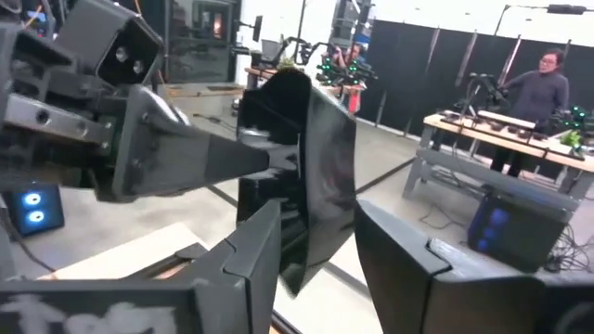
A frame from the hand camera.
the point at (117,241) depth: 186.0 cm
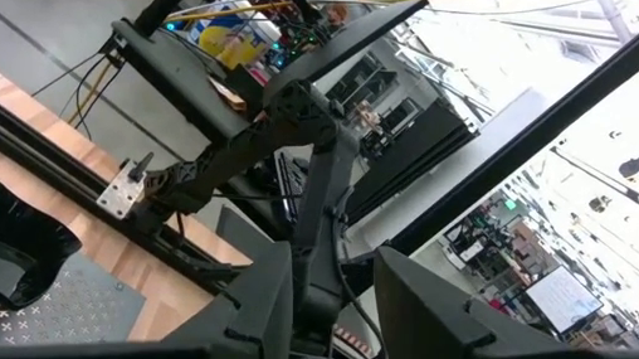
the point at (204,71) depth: 115.2 cm
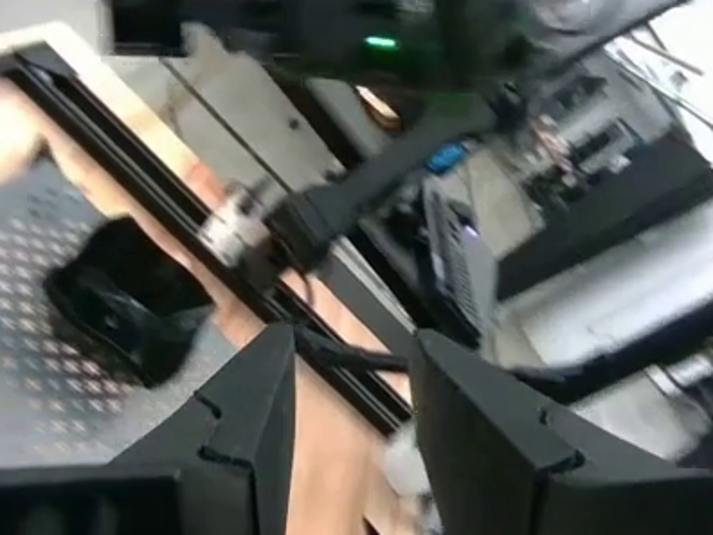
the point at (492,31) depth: 35.0 cm
